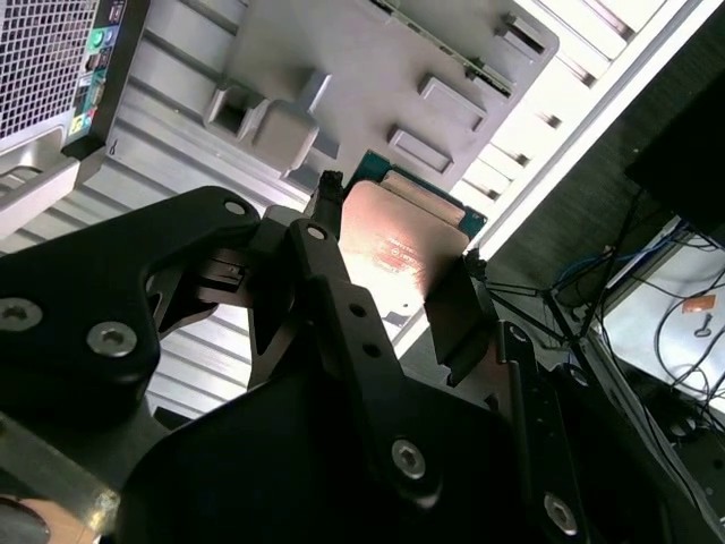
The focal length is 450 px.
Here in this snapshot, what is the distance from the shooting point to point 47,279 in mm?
66

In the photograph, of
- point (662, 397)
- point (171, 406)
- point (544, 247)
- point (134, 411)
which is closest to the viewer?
point (134, 411)

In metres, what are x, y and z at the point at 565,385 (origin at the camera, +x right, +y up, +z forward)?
(0.050, -0.028, 0.108)

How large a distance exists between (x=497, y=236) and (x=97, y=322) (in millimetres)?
416

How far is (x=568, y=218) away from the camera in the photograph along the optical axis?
1.365m

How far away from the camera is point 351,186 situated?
13.5cm

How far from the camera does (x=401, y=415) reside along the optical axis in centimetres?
6.8

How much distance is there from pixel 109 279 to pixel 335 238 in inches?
2.25

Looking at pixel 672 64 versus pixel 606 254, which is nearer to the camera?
pixel 672 64

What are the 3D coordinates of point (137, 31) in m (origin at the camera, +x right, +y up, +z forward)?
(-0.166, 0.178, 0.332)

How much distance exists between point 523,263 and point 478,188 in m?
1.128

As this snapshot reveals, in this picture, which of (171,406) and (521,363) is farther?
(171,406)

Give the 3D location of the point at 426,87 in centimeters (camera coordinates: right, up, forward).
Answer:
(5.1, 14.2, 35.0)

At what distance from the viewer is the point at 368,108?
371 mm

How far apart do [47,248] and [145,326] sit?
2.1 centimetres

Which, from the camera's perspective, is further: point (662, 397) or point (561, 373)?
point (662, 397)

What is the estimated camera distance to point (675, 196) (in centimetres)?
108.2

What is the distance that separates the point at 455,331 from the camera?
5.33 inches

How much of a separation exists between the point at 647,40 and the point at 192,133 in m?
0.378

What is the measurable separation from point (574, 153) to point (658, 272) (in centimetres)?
112.0

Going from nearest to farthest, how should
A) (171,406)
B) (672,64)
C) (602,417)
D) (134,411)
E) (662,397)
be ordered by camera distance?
1. (134,411)
2. (602,417)
3. (171,406)
4. (672,64)
5. (662,397)

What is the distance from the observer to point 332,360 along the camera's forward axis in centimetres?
7.7

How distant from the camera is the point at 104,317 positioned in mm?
65
